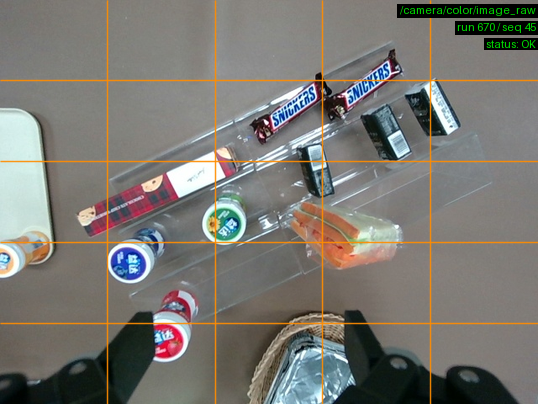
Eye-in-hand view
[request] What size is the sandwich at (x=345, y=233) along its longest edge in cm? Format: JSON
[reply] {"estimate_cm": 14.1}
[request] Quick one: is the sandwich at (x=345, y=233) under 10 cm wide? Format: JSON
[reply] {"estimate": true}
